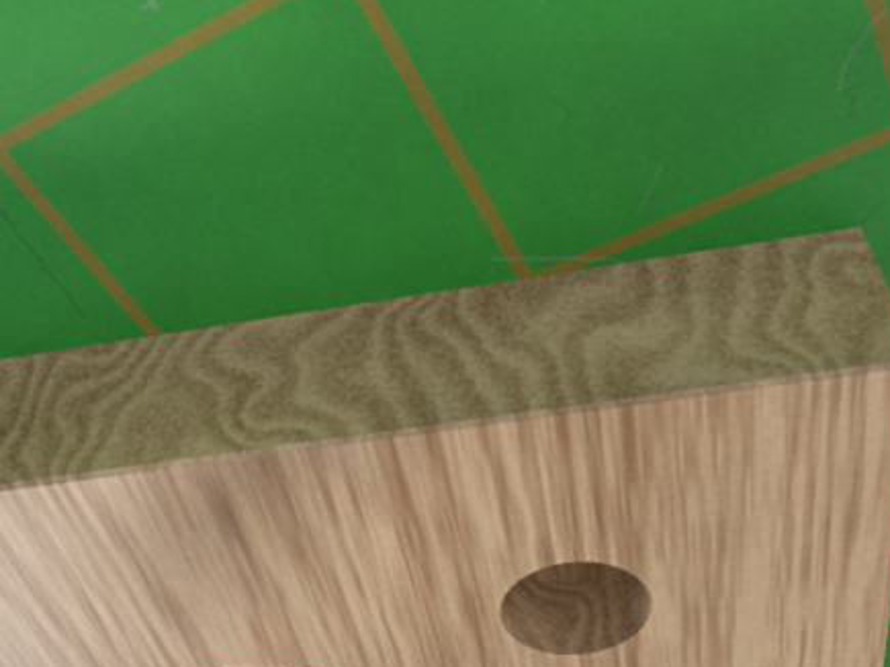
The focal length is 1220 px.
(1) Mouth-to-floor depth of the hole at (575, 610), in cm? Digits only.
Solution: 1
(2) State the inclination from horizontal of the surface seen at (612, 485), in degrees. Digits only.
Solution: 0
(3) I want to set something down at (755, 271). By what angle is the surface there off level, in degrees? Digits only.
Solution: 90
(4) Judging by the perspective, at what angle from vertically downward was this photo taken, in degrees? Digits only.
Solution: 39
